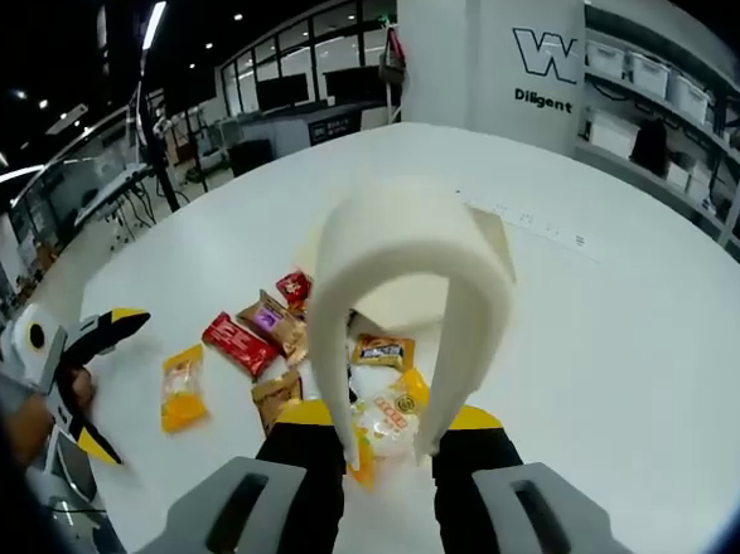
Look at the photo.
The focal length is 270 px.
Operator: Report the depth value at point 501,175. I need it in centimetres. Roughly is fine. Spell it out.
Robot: forty-seven centimetres
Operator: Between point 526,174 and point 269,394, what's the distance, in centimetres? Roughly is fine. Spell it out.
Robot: sixty centimetres
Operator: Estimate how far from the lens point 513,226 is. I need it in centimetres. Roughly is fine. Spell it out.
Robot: thirty-two centimetres
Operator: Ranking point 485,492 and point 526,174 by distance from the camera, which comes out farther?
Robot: point 526,174
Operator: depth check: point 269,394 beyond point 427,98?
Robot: no
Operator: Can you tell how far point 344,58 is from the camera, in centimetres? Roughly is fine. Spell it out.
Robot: two hundred eighty centimetres
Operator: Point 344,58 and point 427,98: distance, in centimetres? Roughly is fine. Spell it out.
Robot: one hundred eighty-six centimetres
